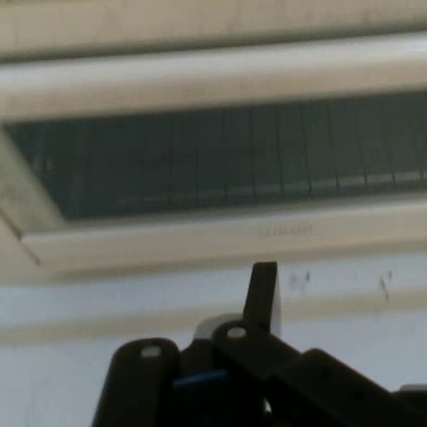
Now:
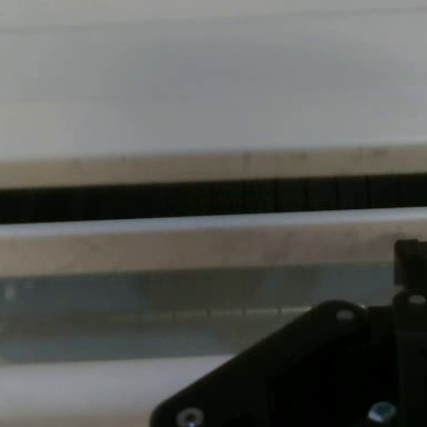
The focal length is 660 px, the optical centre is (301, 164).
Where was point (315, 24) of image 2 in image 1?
out of view
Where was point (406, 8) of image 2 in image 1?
out of view
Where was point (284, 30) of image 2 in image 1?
out of view
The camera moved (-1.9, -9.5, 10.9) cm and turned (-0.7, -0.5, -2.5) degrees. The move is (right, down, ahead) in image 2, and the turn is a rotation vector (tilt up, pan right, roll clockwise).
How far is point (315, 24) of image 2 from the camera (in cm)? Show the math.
In image 1: out of view, so can't triangulate
Estimated depth ≈ 22.8 cm
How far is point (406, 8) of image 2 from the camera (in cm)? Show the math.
In image 1: out of view, so can't triangulate
Estimated depth ≈ 23.1 cm
